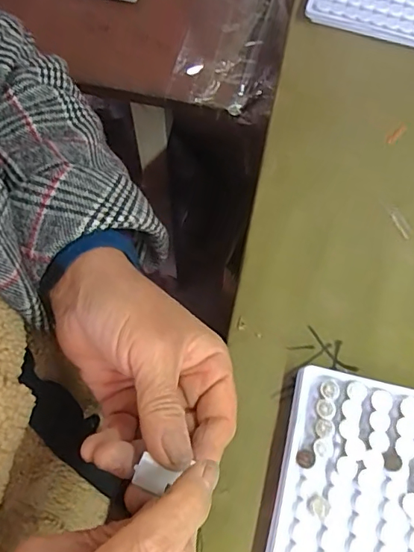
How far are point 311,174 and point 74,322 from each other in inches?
8.48

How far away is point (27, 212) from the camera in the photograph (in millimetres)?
275

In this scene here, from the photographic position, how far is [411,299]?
33.7cm

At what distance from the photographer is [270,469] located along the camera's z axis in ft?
0.984

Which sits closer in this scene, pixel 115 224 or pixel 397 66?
pixel 115 224

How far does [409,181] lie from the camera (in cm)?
36.8

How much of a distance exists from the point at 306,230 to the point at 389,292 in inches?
2.82

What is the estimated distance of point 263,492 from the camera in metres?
0.295

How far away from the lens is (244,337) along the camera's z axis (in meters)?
0.326

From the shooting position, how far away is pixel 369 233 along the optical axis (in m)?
0.355

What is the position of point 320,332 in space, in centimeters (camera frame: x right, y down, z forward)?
(7.6, 3.8, 32.8)

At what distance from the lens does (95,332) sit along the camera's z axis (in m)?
0.243

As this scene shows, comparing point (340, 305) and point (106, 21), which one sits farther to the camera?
point (106, 21)

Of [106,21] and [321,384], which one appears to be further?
[106,21]

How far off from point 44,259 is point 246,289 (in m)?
0.136

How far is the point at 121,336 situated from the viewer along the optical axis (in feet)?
0.762

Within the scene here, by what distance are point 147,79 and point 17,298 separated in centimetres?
27.9

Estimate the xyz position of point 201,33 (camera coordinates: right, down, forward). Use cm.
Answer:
(-0.6, -23.5, 47.8)

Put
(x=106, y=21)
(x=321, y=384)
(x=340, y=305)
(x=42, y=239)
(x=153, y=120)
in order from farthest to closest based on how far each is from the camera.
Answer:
1. (x=153, y=120)
2. (x=106, y=21)
3. (x=340, y=305)
4. (x=321, y=384)
5. (x=42, y=239)

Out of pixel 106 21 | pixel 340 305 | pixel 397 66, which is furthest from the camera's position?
pixel 106 21

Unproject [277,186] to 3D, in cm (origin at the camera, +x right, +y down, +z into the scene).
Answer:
(5.2, -6.7, 36.9)

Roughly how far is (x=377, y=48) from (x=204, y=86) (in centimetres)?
14.9

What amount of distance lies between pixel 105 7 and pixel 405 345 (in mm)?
420
